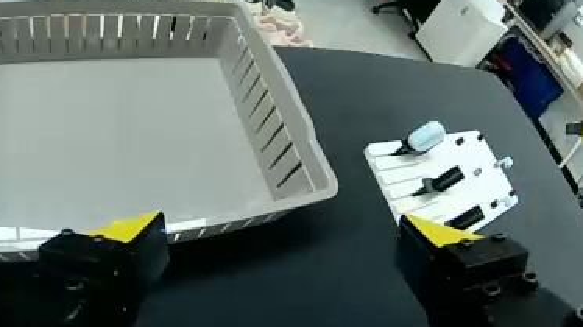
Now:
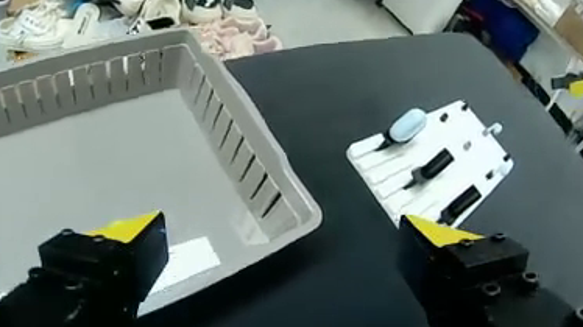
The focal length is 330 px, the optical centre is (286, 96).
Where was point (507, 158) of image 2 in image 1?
[512, 193]
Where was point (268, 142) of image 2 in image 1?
[300, 113]
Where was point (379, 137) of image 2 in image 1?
[397, 143]
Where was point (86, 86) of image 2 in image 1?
[132, 34]
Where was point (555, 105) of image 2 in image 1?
[566, 167]
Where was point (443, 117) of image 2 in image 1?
[459, 141]
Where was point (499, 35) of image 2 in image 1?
[523, 88]
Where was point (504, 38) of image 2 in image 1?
[527, 92]
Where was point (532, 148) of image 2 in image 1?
[538, 190]
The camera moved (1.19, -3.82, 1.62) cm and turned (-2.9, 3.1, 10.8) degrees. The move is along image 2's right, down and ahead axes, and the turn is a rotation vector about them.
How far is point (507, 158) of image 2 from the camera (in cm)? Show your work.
In image 1: (512, 193)
Lens distortion: too large to triangulate
Depth ≈ 45.8 cm
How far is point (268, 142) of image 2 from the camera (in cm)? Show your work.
In image 1: (300, 113)
Lens distortion: small
With the camera's turn undone = (300, 113) rotated by (2.9, -3.1, -10.8) degrees = (284, 95)
Disparity in y = 95 − 142 = -47 px
Pixels from centre = 95 − 96 = -1 px
Depth = (focal length × move down − pixels from centre × move ahead) / disparity = (330 × (-3.82) − (-1) × 1.62) / (-47) = (-1260.6 − (-1.62)) / (-47) = -1258.98 / (-47) = 26.8 cm
